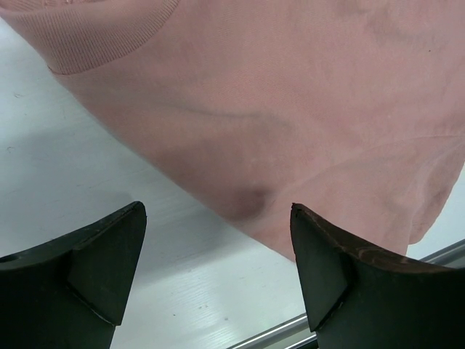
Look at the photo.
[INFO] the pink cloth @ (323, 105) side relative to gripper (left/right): Right
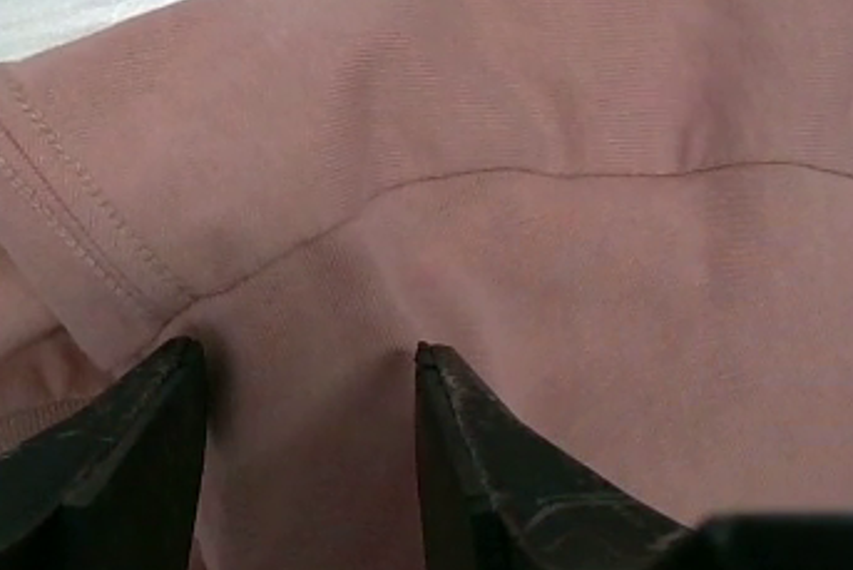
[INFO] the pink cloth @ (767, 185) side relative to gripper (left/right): Right
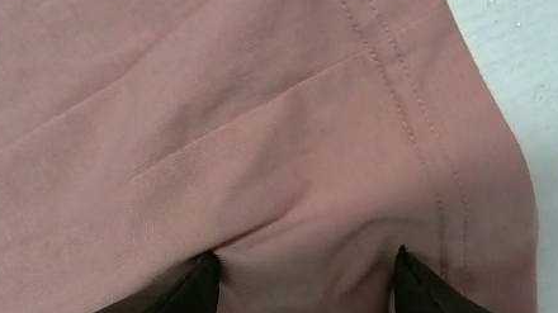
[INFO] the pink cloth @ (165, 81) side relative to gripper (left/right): Left
